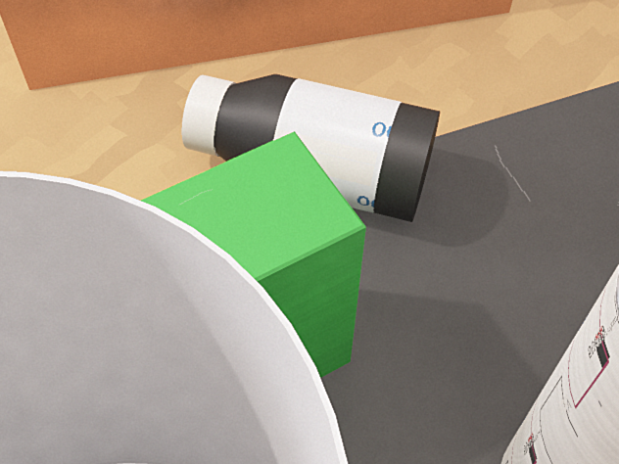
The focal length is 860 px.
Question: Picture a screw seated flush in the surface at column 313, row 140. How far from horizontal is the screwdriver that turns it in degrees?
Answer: 52°

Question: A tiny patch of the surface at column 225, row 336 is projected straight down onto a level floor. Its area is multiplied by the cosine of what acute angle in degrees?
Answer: 90°

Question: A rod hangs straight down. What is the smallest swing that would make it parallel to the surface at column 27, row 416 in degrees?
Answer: 1°

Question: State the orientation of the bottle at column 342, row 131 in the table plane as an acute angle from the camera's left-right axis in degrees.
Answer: 17°

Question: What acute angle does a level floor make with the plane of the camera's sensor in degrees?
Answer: 33°

